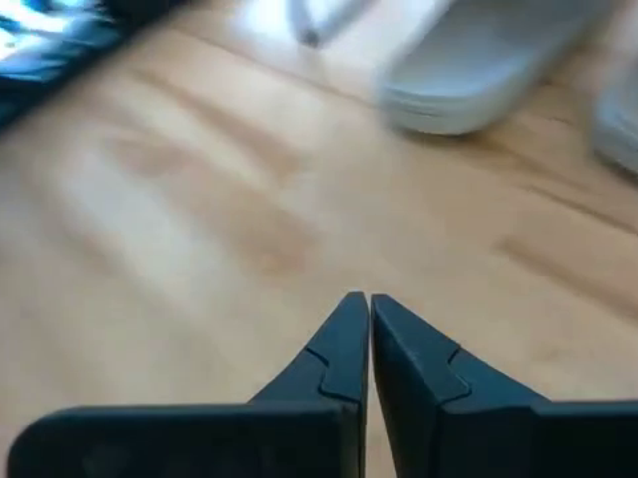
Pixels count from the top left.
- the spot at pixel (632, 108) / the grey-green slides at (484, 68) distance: 3.1 inches
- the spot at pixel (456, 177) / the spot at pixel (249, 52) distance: 8.9 inches
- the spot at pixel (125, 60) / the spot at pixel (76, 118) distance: 3.1 inches
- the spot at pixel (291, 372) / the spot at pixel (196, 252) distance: 8.4 inches
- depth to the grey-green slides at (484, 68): 9.8 inches
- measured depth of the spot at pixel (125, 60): 16.5 inches
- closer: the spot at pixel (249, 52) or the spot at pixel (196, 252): the spot at pixel (196, 252)
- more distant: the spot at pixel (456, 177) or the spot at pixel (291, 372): the spot at pixel (456, 177)
